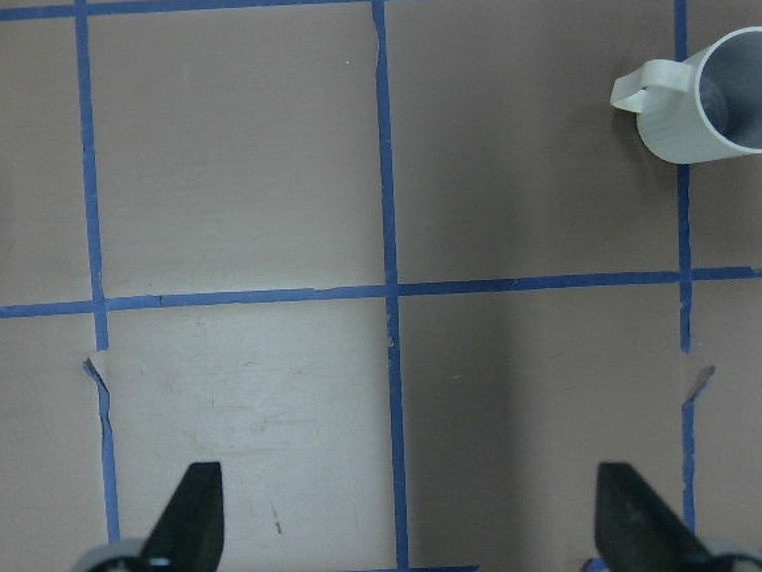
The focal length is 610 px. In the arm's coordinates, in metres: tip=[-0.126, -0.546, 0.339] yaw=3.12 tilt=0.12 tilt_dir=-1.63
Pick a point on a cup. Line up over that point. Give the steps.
Cup: at (684, 119)
Spot straight below the gripper: (374, 329)
Error right in the picture ≈ 0.214 m
Error up in the picture ≈ 0.150 m
Picture right, in the arm's axes = (cos(yaw), sin(yaw)) = (cos(3.12), sin(3.12)) = (-1.000, 0.022)
Picture up, in the arm's axes = (-sin(yaw), cos(yaw)) = (-0.022, -1.000)
Move = error right · picture right + error up · picture up = 0.214 · (-1.000, 0.022) + 0.150 · (-0.022, -1.000) = (-0.217, -0.145) m
Goal = tip + move = (-0.126, -0.546) + (-0.217, -0.145) = (-0.343, -0.691) m
Distance to move = √((-0.217)² + (-0.145)²) = 0.261 m
Lined up to begin with (within 0.02 m)? 0.261 ≥ 0.02, so no
